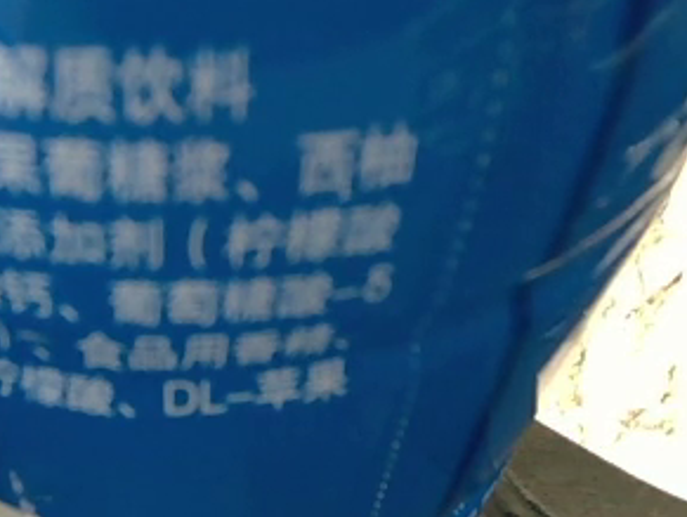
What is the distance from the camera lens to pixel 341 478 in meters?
0.067

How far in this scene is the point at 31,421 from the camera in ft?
0.192

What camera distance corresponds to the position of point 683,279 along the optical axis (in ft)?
0.952

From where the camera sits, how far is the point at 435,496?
7.6 cm

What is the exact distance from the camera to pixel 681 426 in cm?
27.1

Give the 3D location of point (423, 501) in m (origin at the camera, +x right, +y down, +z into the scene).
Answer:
(0.006, 0.019, 0.075)

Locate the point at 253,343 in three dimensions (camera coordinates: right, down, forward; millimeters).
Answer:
(-5, 5, 55)

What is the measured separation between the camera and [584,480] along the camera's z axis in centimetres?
9.1

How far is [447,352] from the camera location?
63 millimetres

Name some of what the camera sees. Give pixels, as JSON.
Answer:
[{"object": "Pocari Sweat bottle", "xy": [204, 175]}]

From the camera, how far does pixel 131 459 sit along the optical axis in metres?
0.060

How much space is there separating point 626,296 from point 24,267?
25.8 centimetres
